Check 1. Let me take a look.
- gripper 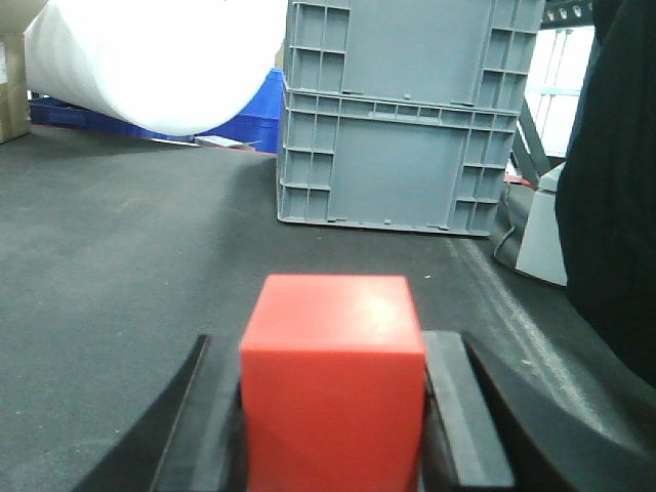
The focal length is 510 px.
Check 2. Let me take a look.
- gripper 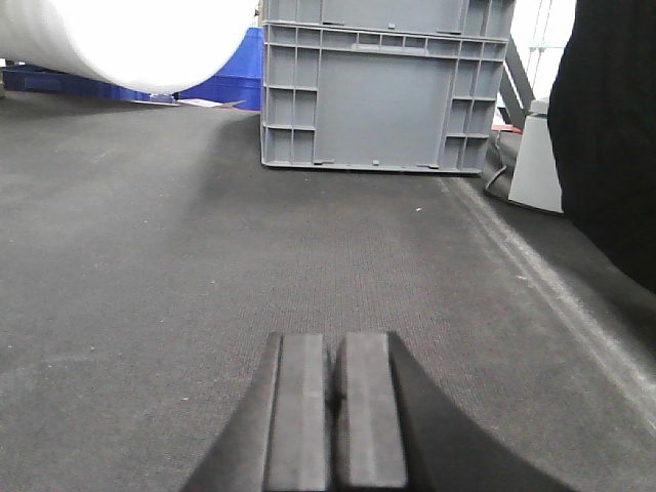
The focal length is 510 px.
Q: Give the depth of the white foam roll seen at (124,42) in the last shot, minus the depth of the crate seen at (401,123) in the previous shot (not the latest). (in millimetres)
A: 308 mm
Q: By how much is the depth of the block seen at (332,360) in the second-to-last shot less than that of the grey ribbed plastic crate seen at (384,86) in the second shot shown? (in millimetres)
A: 756 mm
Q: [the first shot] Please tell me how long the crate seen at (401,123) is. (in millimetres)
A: 388 mm
